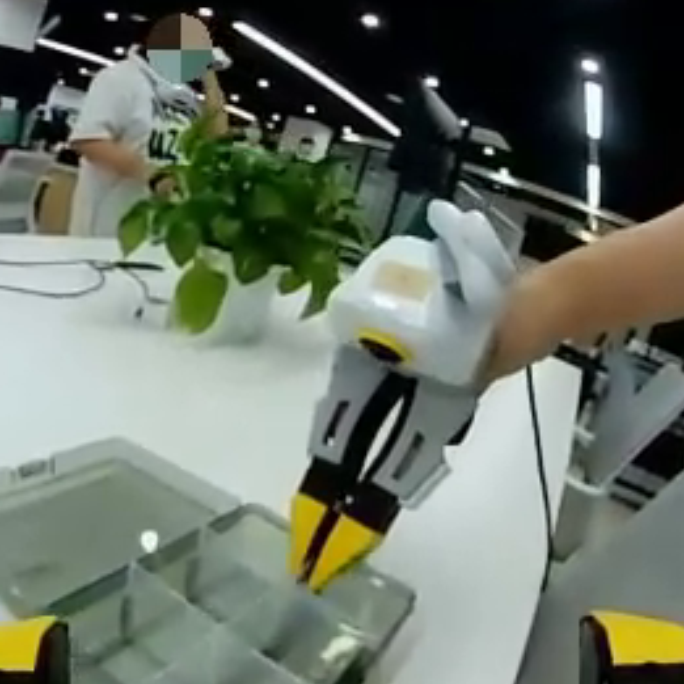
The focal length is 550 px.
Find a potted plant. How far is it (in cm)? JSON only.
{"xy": [258, 226], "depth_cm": 69.0}
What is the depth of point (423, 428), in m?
0.275
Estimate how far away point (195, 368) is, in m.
0.646
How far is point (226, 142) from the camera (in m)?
0.714
